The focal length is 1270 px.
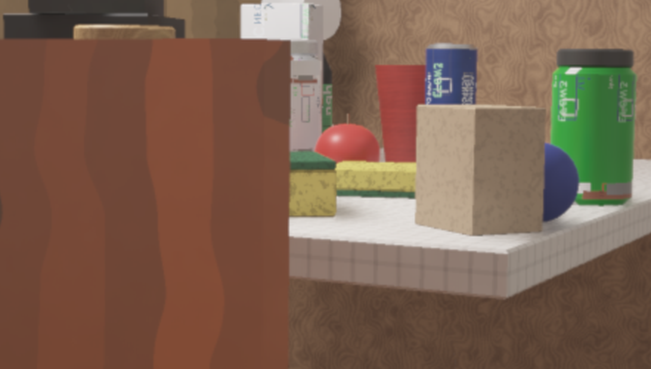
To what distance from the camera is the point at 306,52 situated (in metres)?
1.21

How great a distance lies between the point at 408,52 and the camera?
1.71m

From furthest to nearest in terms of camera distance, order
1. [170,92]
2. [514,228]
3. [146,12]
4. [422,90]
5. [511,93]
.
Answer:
[511,93], [422,90], [146,12], [514,228], [170,92]

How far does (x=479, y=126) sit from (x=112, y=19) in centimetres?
40.4

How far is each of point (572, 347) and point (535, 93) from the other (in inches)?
13.08

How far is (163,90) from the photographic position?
0.49m

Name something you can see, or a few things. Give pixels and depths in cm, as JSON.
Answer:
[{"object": "jar", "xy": [597, 121], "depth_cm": 99.9}]

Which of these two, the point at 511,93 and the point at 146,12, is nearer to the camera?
the point at 146,12

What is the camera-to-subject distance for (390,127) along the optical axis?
56.70 inches

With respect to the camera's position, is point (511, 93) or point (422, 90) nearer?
point (422, 90)

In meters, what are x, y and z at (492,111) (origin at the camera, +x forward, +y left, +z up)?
(0.813, -0.107, 0.047)

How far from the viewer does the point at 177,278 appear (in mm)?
494

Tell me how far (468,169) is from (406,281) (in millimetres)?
87

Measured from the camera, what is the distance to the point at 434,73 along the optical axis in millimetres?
1301

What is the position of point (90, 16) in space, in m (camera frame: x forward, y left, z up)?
(1.086, 0.201, 0.143)

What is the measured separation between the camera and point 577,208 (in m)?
0.99

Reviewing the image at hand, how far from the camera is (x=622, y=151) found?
1.01 meters

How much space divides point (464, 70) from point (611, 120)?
31.4 centimetres
